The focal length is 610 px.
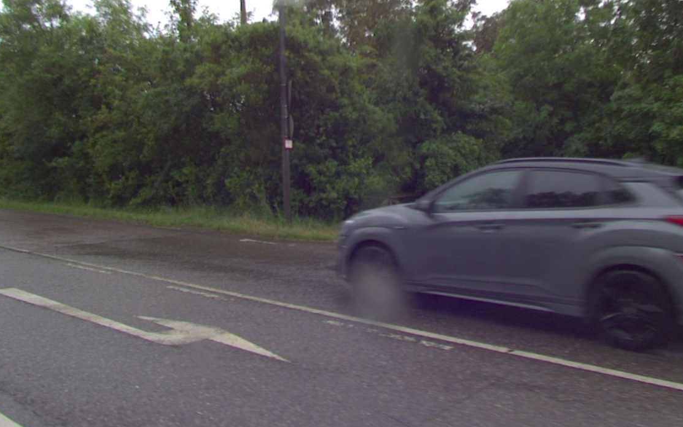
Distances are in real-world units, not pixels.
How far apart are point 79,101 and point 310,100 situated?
10998 mm

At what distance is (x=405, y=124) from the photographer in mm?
19488

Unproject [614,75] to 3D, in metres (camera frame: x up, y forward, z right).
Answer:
(5.64, 25.17, 11.44)

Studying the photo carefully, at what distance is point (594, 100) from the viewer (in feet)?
79.5

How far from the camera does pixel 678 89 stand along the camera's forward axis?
20562mm

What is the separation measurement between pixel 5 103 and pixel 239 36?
1437 centimetres

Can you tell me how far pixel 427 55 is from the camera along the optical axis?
17453mm

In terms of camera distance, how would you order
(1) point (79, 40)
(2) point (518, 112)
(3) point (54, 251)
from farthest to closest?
(2) point (518, 112), (1) point (79, 40), (3) point (54, 251)

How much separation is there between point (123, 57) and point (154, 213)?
6.46 m

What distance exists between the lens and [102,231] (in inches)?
528

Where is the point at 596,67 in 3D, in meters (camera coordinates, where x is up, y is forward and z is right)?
(5.90, 24.99, 10.60)

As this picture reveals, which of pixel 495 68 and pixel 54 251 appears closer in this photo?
pixel 54 251

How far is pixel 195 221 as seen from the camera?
15.3 m

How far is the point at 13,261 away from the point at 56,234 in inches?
148

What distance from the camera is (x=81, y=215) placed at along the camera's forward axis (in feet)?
61.6

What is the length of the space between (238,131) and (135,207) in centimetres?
543

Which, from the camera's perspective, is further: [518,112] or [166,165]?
[518,112]

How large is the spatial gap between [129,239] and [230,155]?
435 cm

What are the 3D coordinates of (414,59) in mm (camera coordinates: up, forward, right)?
(4588, 18508, 2265)

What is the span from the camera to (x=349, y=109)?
14814 millimetres

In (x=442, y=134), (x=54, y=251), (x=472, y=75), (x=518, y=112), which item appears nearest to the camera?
(x=54, y=251)

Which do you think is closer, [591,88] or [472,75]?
[472,75]

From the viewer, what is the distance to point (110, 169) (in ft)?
74.8
